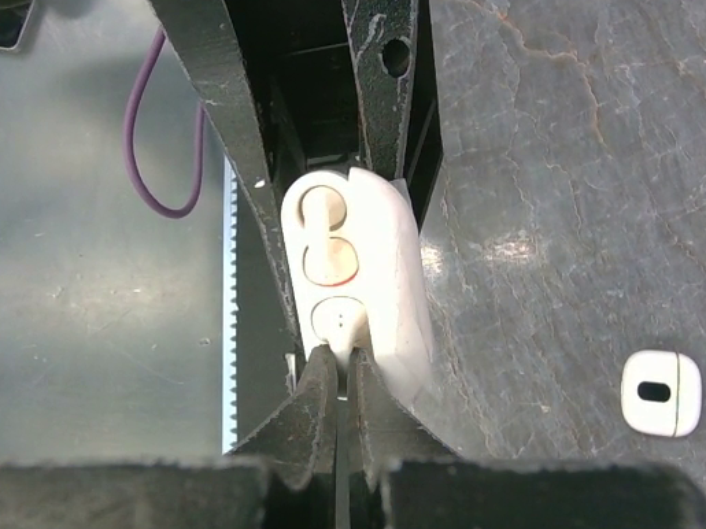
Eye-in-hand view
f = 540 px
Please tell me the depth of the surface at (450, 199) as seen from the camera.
42.3 centimetres
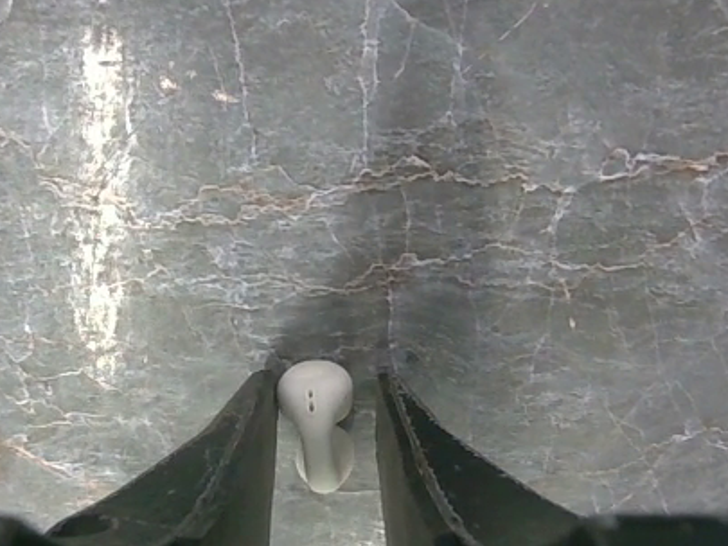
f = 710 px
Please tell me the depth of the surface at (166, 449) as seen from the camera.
15.8 centimetres
